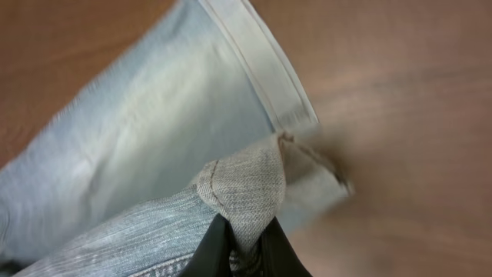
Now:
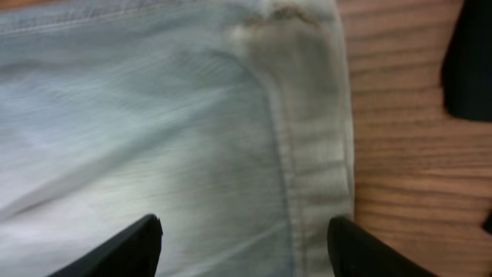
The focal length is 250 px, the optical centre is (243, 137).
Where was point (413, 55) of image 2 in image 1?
[484, 133]
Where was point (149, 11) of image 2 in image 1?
[285, 111]
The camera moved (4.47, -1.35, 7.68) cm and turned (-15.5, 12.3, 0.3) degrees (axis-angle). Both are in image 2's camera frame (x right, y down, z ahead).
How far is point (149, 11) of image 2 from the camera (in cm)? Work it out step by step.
Match in image 1: (285, 111)
Lens distortion: small
Without the rotation = (285, 111) rotated by (15.5, -12.3, -0.3) degrees = (231, 39)
Disparity in x = 231 - 149 = 82 px
Pixels from centre = 231 - 243 = -12 px
Depth = (focal length * move right - pixels from centre * move ahead) / disparity = (250 * 4.47 - (-12) * 7.68) / 82 = (1117.5 - (-92.16)) / 82 = 1209.66 / 82 = 14.8 cm
